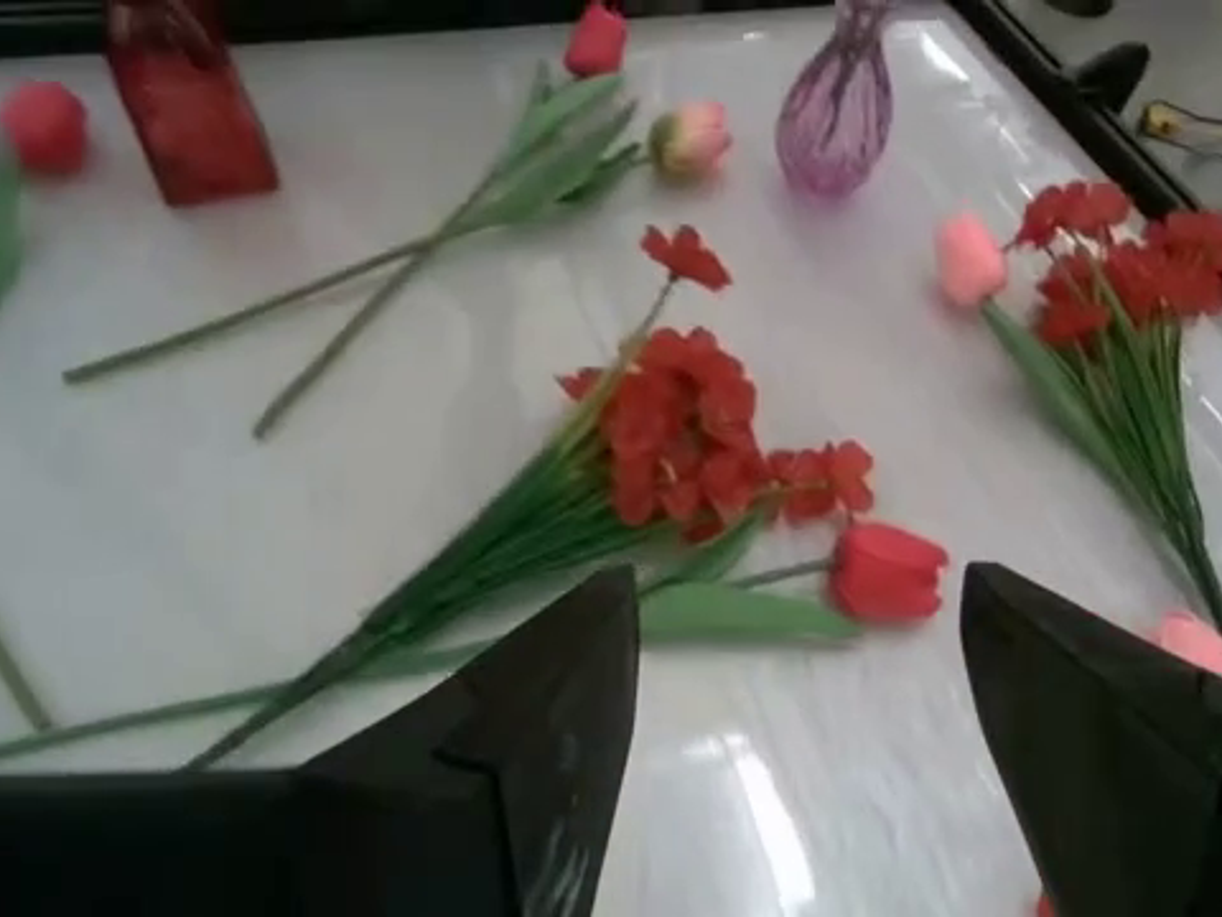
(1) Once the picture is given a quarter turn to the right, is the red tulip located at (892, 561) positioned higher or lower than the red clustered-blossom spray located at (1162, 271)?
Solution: higher
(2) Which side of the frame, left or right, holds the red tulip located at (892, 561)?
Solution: right
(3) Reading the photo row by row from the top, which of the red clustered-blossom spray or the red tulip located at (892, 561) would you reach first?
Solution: the red clustered-blossom spray
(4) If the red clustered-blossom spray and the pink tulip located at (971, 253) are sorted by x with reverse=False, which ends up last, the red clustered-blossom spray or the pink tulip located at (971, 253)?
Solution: the red clustered-blossom spray
